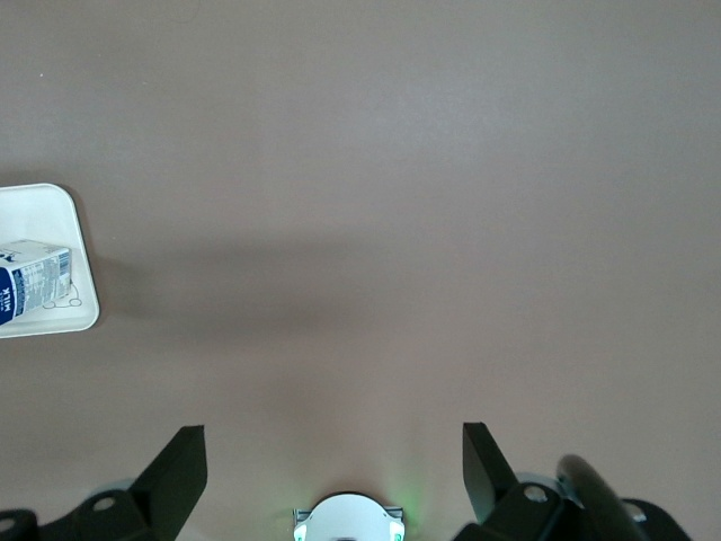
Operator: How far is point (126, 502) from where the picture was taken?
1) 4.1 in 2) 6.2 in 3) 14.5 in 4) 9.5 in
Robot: 1
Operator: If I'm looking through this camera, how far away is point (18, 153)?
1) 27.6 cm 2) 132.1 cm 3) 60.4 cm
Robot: 3
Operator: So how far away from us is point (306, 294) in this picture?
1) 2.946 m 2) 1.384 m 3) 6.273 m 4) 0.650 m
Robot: 4
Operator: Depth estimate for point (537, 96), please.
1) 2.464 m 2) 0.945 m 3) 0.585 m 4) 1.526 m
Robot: 3
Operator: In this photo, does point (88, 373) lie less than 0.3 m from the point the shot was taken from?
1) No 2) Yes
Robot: 1
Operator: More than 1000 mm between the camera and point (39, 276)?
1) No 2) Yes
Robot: 1
